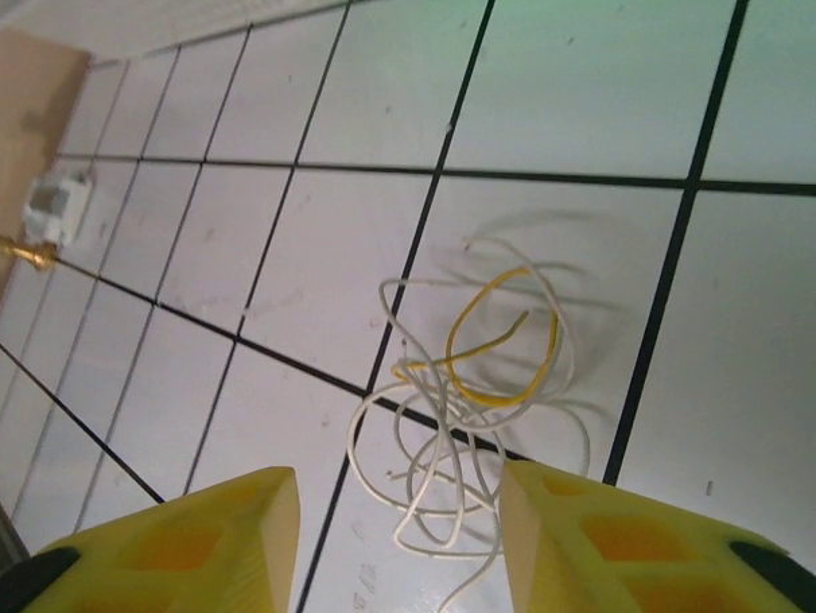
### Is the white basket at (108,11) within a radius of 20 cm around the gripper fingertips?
nope

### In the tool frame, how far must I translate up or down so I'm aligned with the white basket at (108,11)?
up by 8.6 cm

